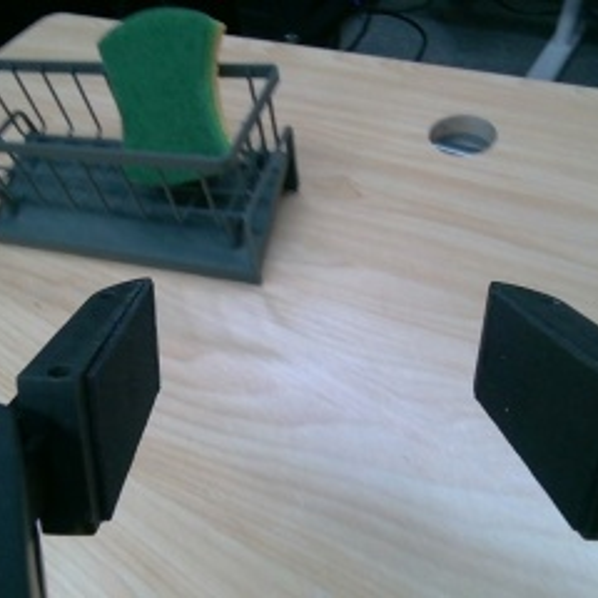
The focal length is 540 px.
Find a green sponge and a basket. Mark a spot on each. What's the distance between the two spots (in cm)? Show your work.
Green sponge: at (158, 51), depth ≈ 32.3 cm
Basket: at (190, 223), depth ≈ 38.0 cm
Offset in the image plane ≈ 9.6 cm
Depth offset = 38.0 - 32.3 = 5.7 cm
Straight-line distance = √(offset in the image plane² + depth offset²) = √(9.6² + 5.7²) = 11.2 cm
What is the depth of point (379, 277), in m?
0.348
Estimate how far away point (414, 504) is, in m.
0.263
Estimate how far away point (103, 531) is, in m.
0.279
